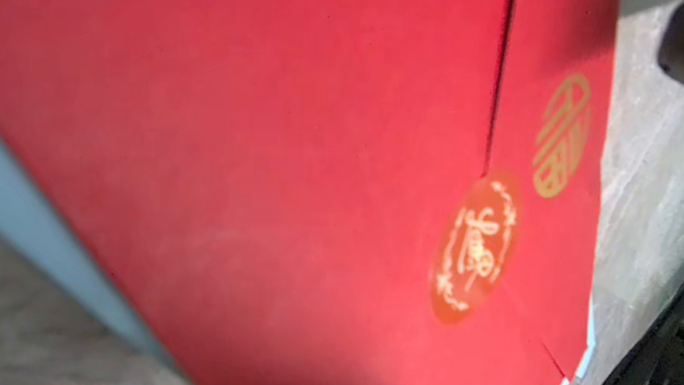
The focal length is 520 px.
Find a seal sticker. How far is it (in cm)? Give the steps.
Position in the image: (475, 247)
Endpoints: (449, 321), (500, 177)
Span in pixels = √((500 - 449)² + (321 - 177)²) = 153 px
True span ≈ 3.4 cm
Distance = focal length × true span / span in pixels = 520 × 3.4 / 153 = 11.6 cm
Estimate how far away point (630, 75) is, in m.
0.159
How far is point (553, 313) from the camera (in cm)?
17.7
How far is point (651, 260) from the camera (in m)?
0.278
